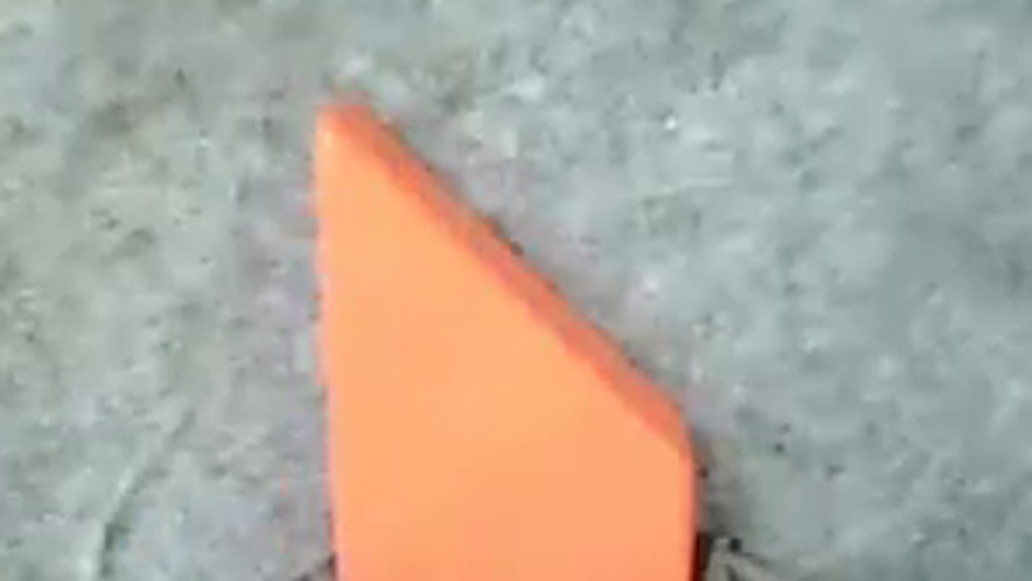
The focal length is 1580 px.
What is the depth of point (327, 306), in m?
0.106
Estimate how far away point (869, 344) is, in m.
0.108
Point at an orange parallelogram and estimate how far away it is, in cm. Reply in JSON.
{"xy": [512, 474], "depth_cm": 10.7}
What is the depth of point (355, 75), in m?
0.102
